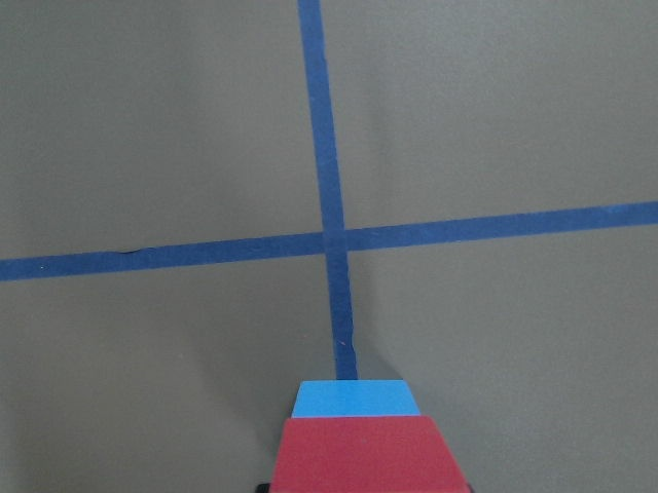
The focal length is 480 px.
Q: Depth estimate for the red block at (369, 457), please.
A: Approximately 15.2 centimetres.
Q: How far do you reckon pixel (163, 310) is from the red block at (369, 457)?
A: Approximately 12.1 centimetres.
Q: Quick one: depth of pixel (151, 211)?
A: Approximately 22.2 centimetres.
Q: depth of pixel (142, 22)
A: Approximately 21.9 centimetres.
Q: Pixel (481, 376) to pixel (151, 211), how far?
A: Approximately 17.1 centimetres.
